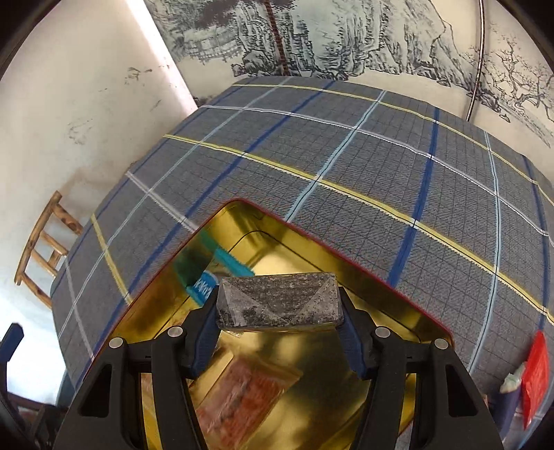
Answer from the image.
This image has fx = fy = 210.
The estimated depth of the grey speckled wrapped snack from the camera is 9.7 cm.
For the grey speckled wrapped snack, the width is 2.8 cm.
